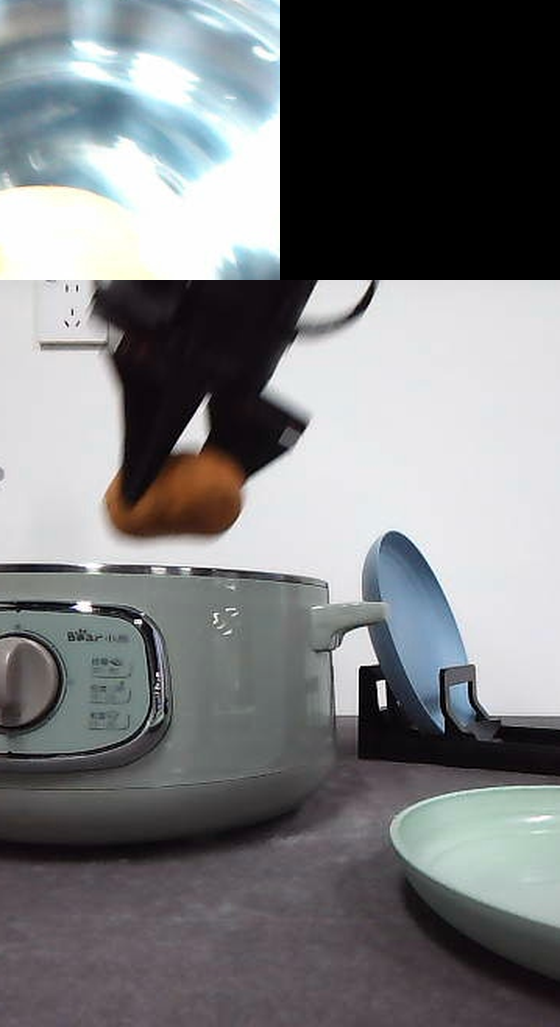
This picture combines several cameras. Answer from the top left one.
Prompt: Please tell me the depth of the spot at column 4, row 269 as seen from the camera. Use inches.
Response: approx. 3.7 inches

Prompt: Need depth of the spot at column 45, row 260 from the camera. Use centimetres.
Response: approx. 9.7 centimetres

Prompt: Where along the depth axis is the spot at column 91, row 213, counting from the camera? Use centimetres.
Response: approx. 11.0 centimetres

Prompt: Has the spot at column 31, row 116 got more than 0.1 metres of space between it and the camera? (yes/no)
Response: yes

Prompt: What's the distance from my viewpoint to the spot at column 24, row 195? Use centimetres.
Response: approx. 11.0 centimetres

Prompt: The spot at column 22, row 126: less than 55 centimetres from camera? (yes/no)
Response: yes

